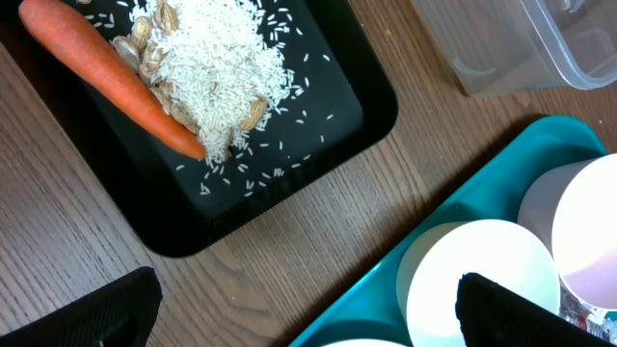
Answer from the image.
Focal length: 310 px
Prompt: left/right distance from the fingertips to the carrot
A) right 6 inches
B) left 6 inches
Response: B

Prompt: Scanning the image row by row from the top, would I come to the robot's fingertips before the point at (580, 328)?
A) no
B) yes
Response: B

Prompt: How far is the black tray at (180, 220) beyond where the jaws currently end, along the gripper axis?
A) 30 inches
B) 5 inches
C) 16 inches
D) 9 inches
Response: B

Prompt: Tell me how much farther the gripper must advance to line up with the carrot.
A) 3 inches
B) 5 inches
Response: B

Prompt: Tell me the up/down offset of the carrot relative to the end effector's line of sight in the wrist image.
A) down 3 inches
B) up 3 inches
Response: B

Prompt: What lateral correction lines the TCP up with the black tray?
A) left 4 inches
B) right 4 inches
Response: A

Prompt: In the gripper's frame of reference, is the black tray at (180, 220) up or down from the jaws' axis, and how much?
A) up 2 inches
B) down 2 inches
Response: B

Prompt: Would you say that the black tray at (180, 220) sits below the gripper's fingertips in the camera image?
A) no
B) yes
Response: A

